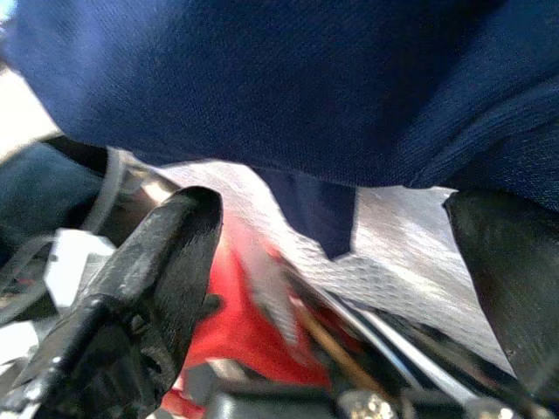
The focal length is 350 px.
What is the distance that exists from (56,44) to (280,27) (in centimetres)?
5.3

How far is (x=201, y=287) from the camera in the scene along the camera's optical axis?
80mm

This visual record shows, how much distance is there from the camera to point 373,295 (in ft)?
0.853

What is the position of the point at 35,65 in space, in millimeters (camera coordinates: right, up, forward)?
(-58, 34, 84)

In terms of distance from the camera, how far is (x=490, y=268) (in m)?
0.082

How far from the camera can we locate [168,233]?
6.8 centimetres

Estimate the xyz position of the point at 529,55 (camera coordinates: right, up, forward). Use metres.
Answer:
(0.045, 0.027, 0.063)

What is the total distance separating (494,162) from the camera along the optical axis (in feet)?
0.270

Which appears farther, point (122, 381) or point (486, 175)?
point (486, 175)

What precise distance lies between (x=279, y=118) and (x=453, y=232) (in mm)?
57

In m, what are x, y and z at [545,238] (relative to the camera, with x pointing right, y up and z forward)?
(0.052, -0.006, 0.068)

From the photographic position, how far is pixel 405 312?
0.817ft

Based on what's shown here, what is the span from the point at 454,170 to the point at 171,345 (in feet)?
0.242

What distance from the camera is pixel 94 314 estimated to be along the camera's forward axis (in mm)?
55

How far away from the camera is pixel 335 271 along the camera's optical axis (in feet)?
0.867

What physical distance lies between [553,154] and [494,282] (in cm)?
3.1

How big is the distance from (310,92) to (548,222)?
0.055m

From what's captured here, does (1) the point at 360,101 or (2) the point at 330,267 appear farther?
(2) the point at 330,267

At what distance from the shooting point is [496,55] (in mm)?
66

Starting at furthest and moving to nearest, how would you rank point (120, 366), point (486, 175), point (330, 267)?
1. point (330, 267)
2. point (486, 175)
3. point (120, 366)

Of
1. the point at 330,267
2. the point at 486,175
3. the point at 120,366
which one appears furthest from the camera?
the point at 330,267

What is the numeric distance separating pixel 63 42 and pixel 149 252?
0.052 m
